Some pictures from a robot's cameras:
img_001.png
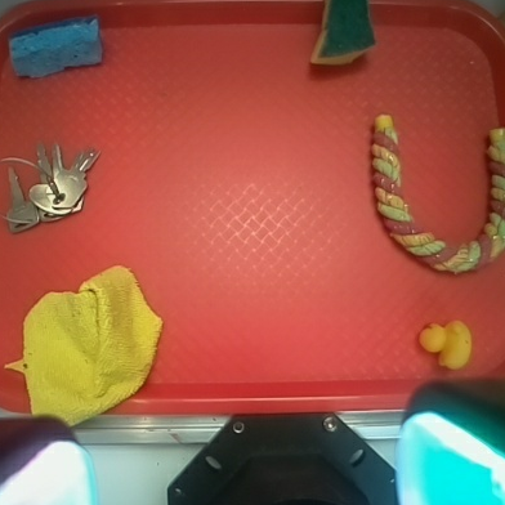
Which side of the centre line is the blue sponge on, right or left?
Left.

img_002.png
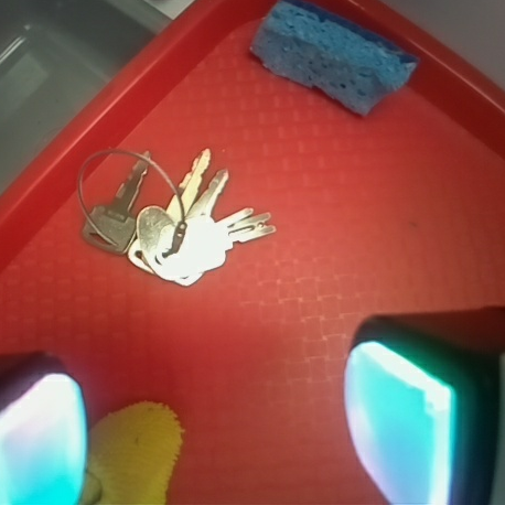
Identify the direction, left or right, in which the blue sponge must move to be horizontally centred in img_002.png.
Left.

